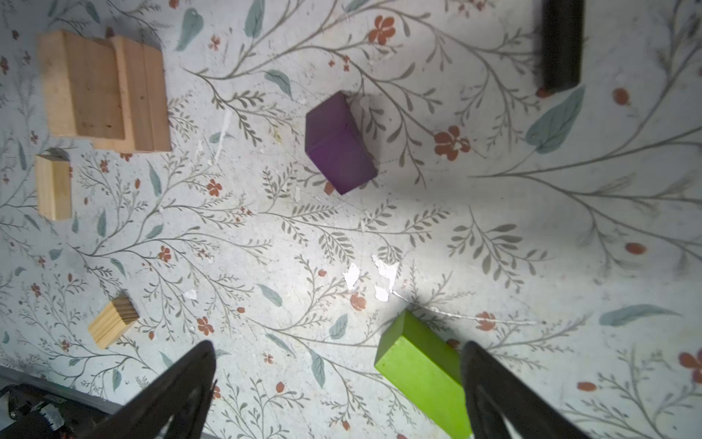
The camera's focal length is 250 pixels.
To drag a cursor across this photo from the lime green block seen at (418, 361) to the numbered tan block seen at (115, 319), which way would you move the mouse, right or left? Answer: left
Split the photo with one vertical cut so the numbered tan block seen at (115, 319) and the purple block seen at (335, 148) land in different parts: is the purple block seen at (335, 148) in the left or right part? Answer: right
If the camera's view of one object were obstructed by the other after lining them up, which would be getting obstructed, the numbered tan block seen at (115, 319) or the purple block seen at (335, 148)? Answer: the numbered tan block
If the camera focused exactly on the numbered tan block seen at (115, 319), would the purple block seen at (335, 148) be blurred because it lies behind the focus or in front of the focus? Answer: in front of the focus
